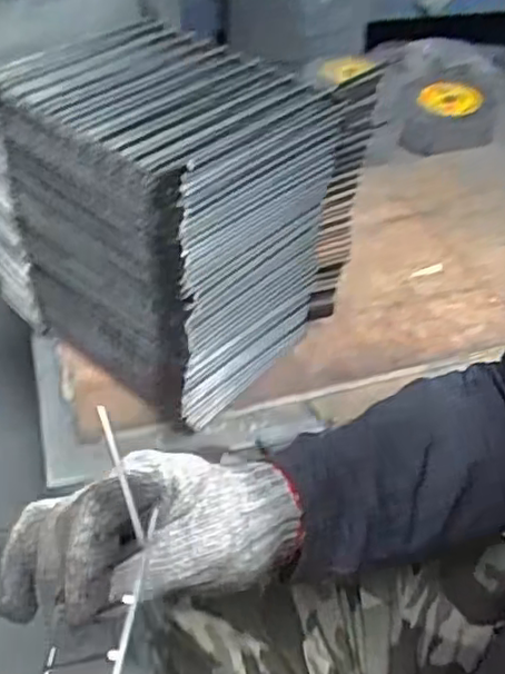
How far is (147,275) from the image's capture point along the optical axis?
587mm

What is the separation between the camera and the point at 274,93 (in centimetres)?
60.7

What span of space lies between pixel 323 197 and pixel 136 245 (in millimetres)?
191

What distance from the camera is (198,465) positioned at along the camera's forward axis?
1.262 ft

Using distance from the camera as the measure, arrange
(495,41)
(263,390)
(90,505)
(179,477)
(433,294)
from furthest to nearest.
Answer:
(495,41) > (433,294) > (263,390) > (179,477) > (90,505)

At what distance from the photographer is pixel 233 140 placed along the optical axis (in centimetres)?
55.3

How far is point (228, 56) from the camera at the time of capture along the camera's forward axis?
2.124 ft

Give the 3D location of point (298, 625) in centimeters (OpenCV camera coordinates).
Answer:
(3.6, 22.4, 55.3)

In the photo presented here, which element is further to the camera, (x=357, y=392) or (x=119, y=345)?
(x=357, y=392)

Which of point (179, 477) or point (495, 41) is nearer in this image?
point (179, 477)

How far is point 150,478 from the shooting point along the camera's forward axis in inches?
14.21

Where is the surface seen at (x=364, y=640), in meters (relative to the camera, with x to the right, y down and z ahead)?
(0.085, 0.231, 0.544)

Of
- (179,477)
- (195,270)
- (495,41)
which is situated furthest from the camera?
(495,41)

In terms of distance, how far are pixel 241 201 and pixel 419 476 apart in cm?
25.1

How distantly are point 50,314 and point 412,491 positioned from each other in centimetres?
47.1

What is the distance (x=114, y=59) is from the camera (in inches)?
25.24

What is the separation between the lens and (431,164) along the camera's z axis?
42.40 inches

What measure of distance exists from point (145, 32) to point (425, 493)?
484mm

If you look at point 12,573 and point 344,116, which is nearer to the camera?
point 12,573

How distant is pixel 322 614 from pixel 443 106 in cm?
83.5

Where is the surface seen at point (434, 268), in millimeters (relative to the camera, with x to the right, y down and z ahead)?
(223, -83, 910)

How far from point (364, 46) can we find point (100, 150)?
1748mm

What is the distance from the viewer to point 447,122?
111.5 cm
